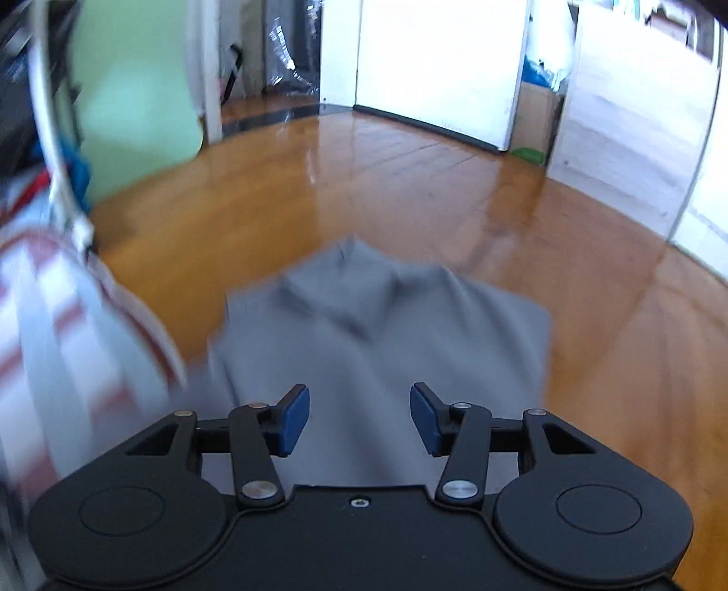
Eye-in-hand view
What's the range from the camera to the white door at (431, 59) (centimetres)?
94.6 cm
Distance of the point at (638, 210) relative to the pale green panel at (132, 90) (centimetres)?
136.5 cm
